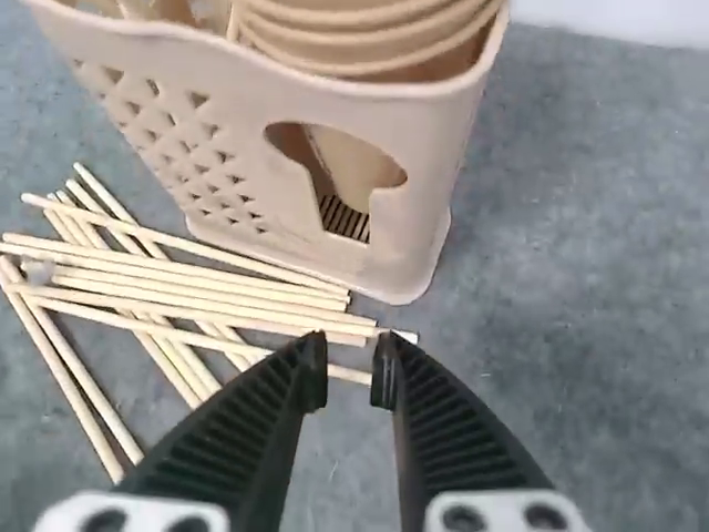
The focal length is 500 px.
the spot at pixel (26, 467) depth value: 0.242 metres.
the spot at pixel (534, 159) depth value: 0.319 metres.
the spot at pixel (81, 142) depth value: 0.330 metres.
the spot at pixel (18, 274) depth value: 0.283 metres.
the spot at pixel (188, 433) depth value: 0.092 metres.
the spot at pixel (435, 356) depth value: 0.261 metres.
